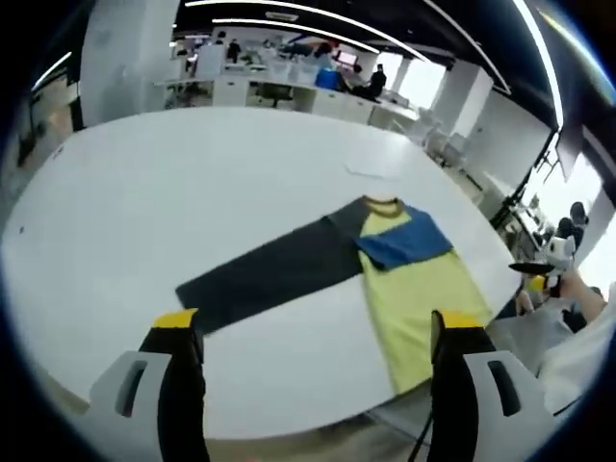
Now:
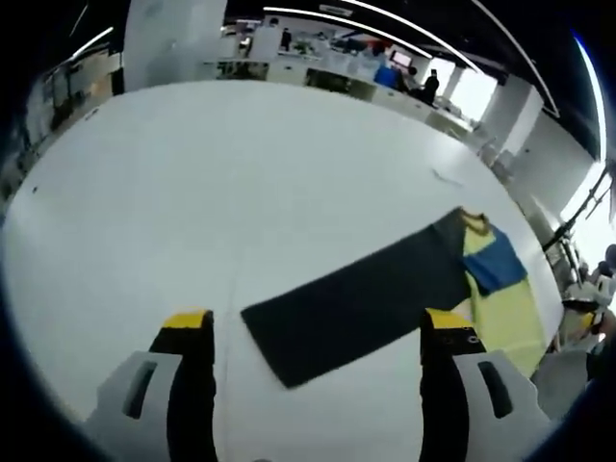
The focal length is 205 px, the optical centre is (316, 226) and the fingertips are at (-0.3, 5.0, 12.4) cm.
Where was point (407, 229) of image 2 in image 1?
[301, 222]
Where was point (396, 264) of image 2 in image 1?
[285, 250]
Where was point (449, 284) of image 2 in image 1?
[338, 263]
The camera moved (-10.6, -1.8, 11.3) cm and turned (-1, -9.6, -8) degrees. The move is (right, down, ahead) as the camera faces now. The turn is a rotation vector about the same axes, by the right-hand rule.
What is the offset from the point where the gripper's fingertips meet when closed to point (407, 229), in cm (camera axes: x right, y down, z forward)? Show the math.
In image 1: (301, 222)
Lens distortion: too large to triangulate
Depth ≈ 30.5 cm
Right of the camera ≈ 14.6 cm
Down from the camera ≈ 0.5 cm
Offset = (right, down, depth) - fingertips = (14.6, 0.5, 30.5) - (-0.3, 5.0, 12.4) = (14.9, -4.5, 18.1) cm
Would closing now pinch that exact spot? no
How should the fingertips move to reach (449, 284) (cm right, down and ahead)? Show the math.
In image 1: (338, 263)
Lens distortion: too large to triangulate
Depth ≈ 25.1 cm
Right of the camera ≈ 19.9 cm
Down from the camera ≈ 8.7 cm
Offset = (right, down, depth) - fingertips = (19.9, 8.7, 25.1) - (-0.3, 5.0, 12.4) = (20.2, 3.7, 12.7) cm
Would closing now pinch that exact spot? no
